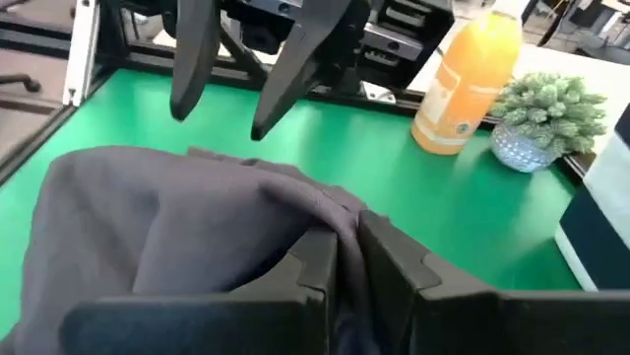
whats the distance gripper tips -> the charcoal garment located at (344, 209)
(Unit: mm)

13mm

